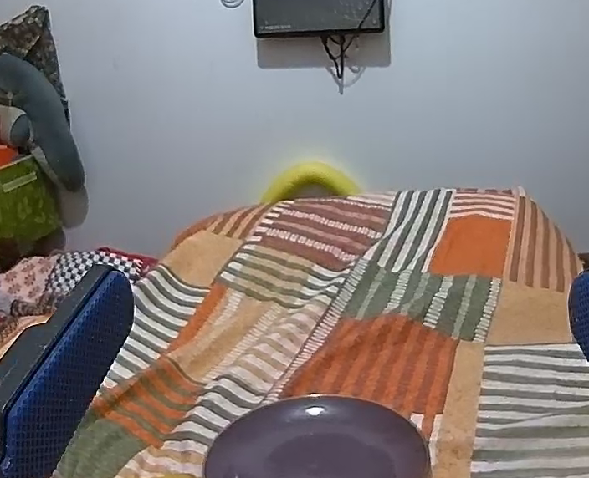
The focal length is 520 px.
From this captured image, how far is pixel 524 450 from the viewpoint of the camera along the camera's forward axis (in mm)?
421

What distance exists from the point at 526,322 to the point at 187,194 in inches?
52.28

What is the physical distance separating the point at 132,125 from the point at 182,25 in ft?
1.28

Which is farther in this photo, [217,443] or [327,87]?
[327,87]

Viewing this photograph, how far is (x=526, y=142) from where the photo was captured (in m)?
1.46

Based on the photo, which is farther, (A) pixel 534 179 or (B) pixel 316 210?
(A) pixel 534 179

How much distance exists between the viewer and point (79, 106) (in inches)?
67.77

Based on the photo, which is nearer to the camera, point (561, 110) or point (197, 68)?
point (561, 110)

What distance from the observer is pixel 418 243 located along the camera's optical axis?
816 millimetres

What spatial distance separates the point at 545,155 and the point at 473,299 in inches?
39.79

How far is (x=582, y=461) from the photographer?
38.7 cm

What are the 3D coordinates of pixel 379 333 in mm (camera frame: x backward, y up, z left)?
(-625, -117, -101)

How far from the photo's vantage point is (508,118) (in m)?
1.44

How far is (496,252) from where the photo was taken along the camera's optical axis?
767mm

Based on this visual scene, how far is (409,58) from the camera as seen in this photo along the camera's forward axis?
1439 millimetres

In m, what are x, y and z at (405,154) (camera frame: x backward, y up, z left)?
(-1.552, 0.258, -0.340)

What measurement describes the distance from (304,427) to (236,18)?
1.34m

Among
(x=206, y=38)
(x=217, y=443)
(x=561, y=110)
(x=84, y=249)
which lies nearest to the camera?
(x=217, y=443)

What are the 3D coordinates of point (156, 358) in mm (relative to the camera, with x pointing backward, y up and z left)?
(-626, -154, 172)

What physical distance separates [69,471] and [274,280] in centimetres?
42.6

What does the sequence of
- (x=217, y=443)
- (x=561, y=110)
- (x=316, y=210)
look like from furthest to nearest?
1. (x=561, y=110)
2. (x=316, y=210)
3. (x=217, y=443)

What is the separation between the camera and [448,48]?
4.602 feet

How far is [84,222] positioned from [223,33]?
911mm
